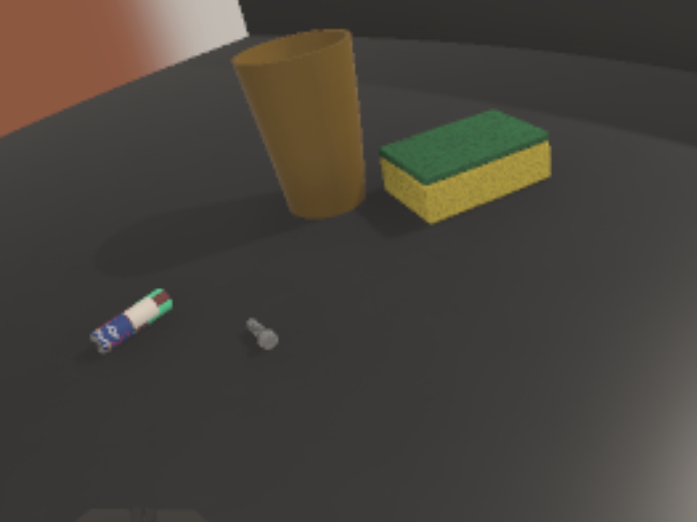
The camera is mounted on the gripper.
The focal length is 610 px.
1. quick q: the point at <565, 451> under 30cm from the cam?
(A) Yes (B) No
A
2. camera to the sponge at <465, 165> longer than camera to the battery at <131, 321>?
(A) Yes (B) No
A
3. How far off is the cup at <308, 117> from whoever took this picture?
(A) 116.3cm (B) 206.1cm (C) 65.6cm (D) 37.0cm
D
4. What's the as-the-crow-flies distance from the sponge at <465, 165> to the point at <565, 451>?
(A) 65.2cm (B) 10.9cm (C) 35.9cm (D) 19.8cm
D
